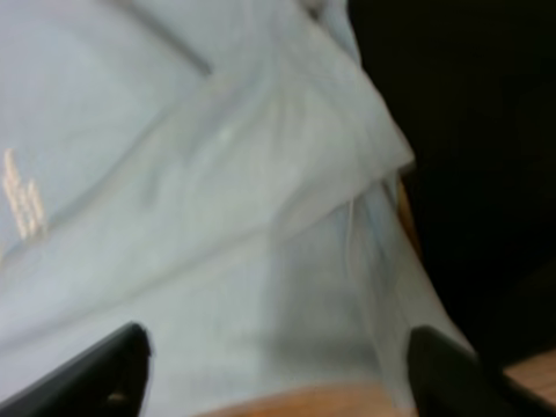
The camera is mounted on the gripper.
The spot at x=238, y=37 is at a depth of 0.176 m.
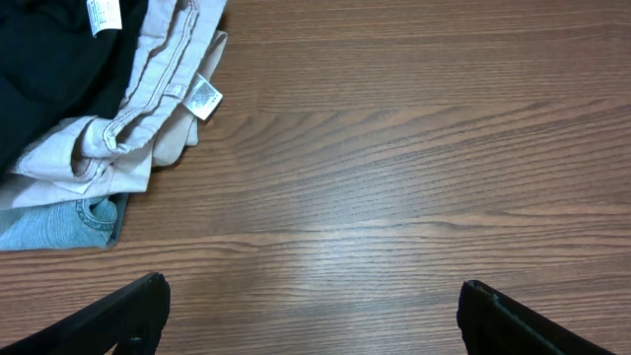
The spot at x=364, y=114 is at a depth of 0.346 m.
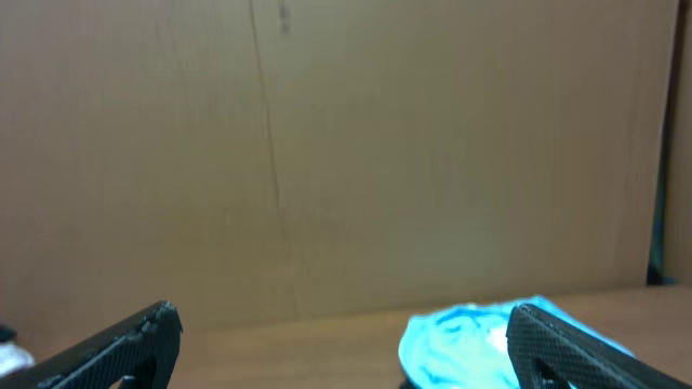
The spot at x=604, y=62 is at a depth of 0.557 m.
